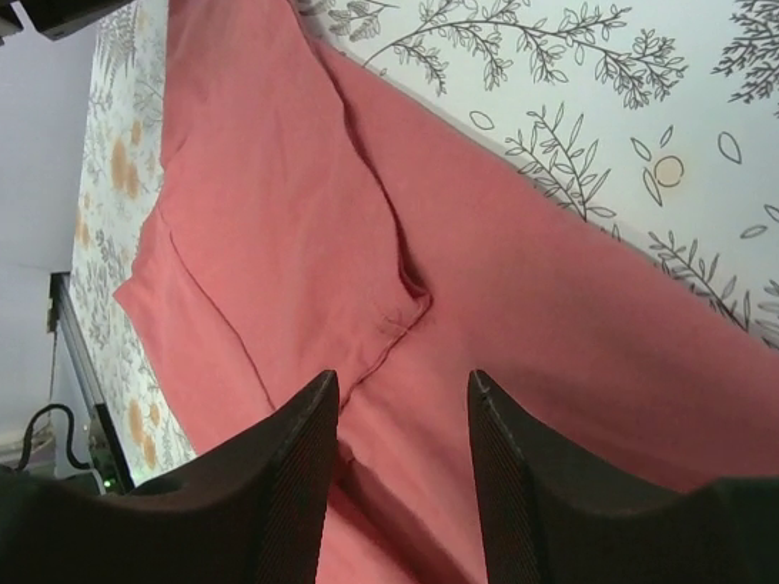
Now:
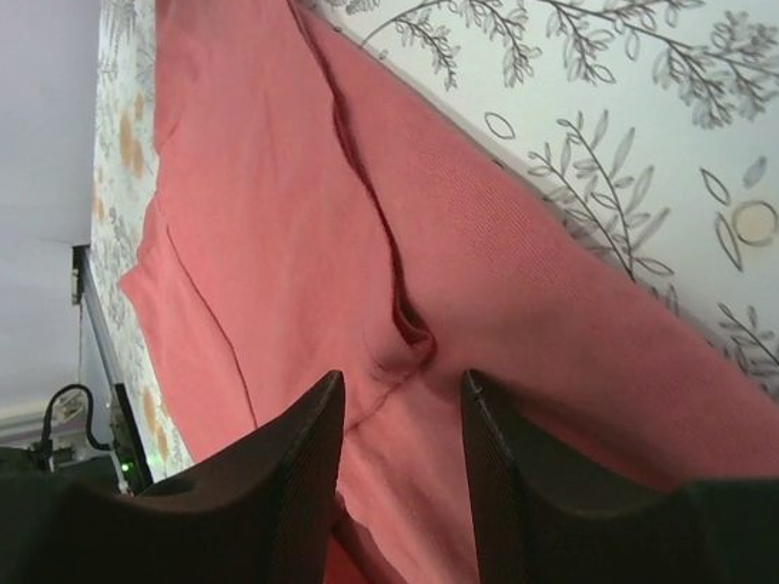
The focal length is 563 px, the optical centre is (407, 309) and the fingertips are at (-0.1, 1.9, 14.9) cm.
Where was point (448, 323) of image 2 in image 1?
[446, 274]
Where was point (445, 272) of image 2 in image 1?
[443, 234]
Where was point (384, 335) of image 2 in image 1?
[389, 294]
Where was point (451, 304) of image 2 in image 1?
[448, 258]
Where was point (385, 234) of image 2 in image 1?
[390, 211]
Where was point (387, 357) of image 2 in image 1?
[392, 312]
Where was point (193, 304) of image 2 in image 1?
[197, 302]
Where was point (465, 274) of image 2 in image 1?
[460, 234]
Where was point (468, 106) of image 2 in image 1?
[456, 107]
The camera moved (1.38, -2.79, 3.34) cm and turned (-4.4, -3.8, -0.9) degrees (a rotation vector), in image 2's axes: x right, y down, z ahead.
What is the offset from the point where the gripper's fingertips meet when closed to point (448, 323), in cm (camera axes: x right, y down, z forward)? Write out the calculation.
Same point in image 1: (446, 274)
Lens distortion: small
With the camera's turn undone = (446, 274) rotated by (4.4, 3.8, 0.9) degrees = (485, 231)
Disparity in y = 231 − 323 = -92 px
Pixels from centre = 231 − 309 = -78 px
Depth = (focal length × move down − pixels from centre × move ahead) / disparity = (563 × (-2.79) − (-78) × 3.34) / (-92) = (-1570.77 − (-260.52)) / (-92) = -1310.25 / (-92) = 14.2 cm
Right of the camera = (x − centre x) × depth / focal length = (448 − 407) × 14.2 / 563 = 1.0 cm
Down from the camera = (y − centre y) × depth / focal length = (323 − 309) × 14.2 / 563 = 0.4 cm
From the fingertips = (right, down, depth) − fingertips = (1.0, 0.4, 14.2) − (-0.1, 1.9, 14.9) = (1.1, -1.5, -0.7) cm
Would closing now pinch that exact spot? maybe
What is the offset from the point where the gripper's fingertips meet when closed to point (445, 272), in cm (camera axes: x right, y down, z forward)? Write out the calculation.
Same point in image 1: (443, 234)
Lens distortion: small
With the camera's turn undone = (443, 234) rotated by (4.4, 3.8, 0.9) degrees = (483, 190)
Disparity in y = 190 − 272 = -82 px
Pixels from centre = 190 − 309 = -119 px
Depth = (focal length × move down − pixels from centre × move ahead) / disparity = (563 × (-2.79) − (-119) × 3.34) / (-82) = (-1570.77 − (-397.46)) / (-82) = -1173.31 / (-82) = 14.3 cm
Right of the camera = (x − centre x) × depth / focal length = (445 − 407) × 14.3 / 563 = 1.0 cm
Down from the camera = (y − centre y) × depth / focal length = (272 − 309) × 14.3 / 563 = -0.9 cm
From the fingertips = (right, down, depth) − fingertips = (1.0, -0.9, 14.3) − (-0.1, 1.9, 14.9) = (1.1, -2.8, -0.6) cm
Would closing now pinch that exact spot? no
